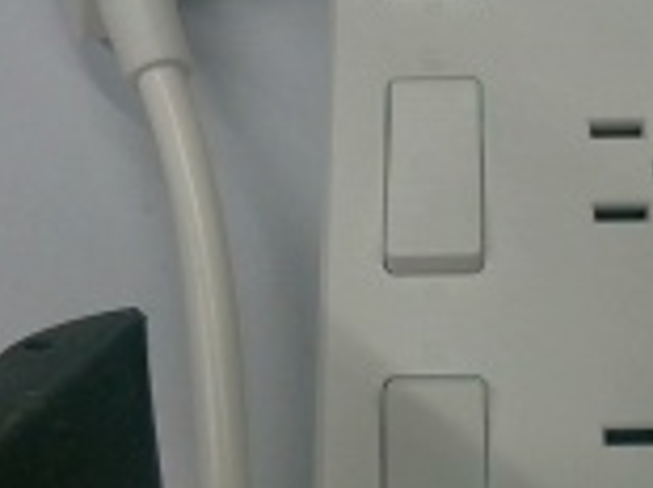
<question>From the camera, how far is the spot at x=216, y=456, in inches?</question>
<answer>5.2 inches.</answer>
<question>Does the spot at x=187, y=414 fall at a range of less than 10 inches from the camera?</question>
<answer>Yep.</answer>
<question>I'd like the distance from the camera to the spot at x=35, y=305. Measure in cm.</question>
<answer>16.5 centimeters.</answer>
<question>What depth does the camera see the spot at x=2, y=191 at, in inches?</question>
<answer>6.8 inches.</answer>
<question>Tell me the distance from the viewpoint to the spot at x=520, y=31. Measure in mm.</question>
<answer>137 millimeters.</answer>
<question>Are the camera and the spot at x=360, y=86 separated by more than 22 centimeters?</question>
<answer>Nope.</answer>
